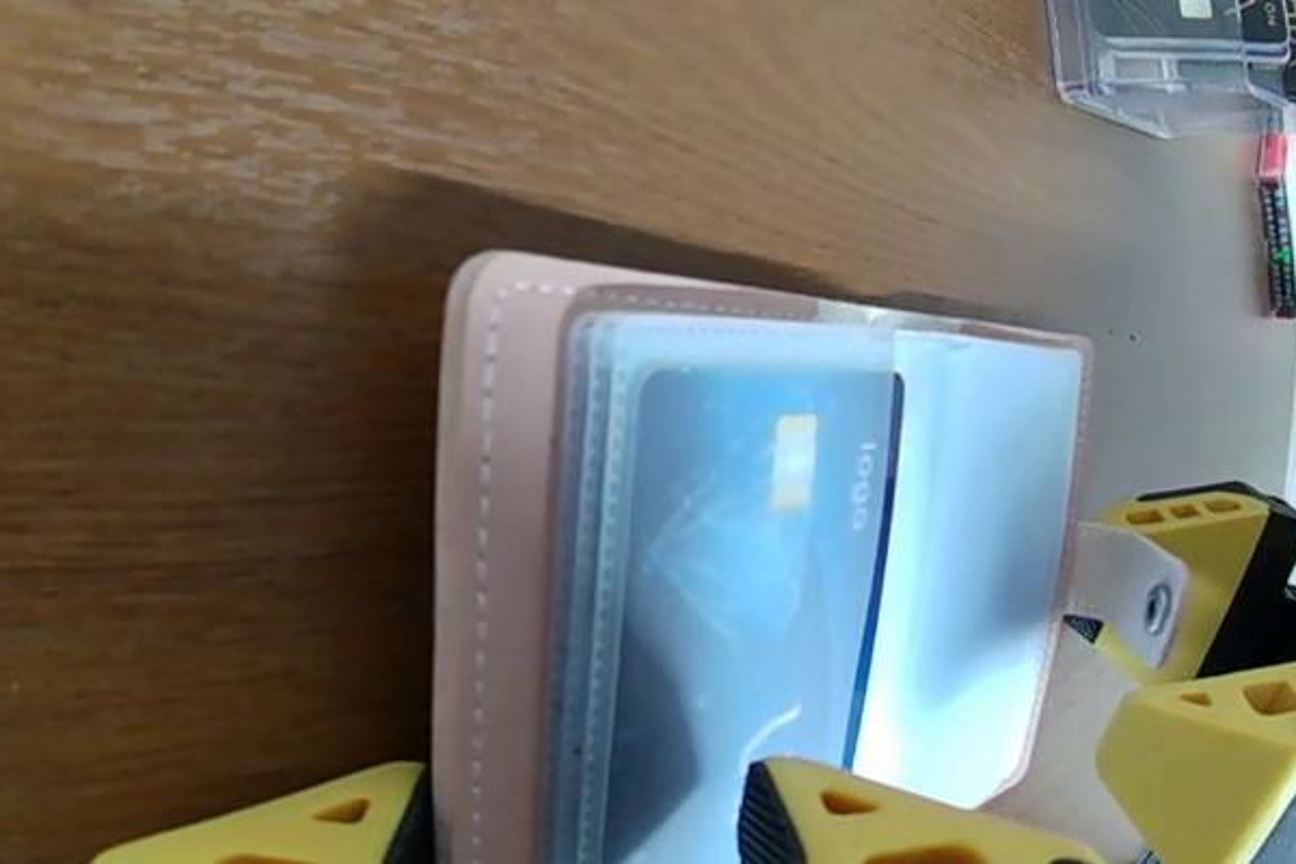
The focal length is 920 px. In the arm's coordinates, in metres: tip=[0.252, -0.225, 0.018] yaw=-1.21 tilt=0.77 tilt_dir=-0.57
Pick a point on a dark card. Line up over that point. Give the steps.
Dark card: at (754, 564)
Where the gripper would land: (633, 782)
Gap right in the picture ≈ 0.014 m
Gap up in the picture ≈ 0.023 m
Picture right, in the arm's axes = (cos(yaw), sin(yaw)) = (cos(-1.21), sin(-1.21)) = (0.353, -0.936)
Picture up, in the arm's axes = (-sin(yaw), cos(yaw)) = (0.936, 0.353)
Move = gap right · picture right + gap up · picture up = 0.014 · (0.353, -0.936) + 0.023 · (0.936, 0.353) = (0.026, -0.005) m
Goal = tip + move = (0.252, -0.225) + (0.026, -0.005) = (0.278, -0.230) m
Distance to move = √(0.026² + (-0.005)²) = 0.026 m
Lined up already (within 0.02 m)? 0.026 ≥ 0.02, so no
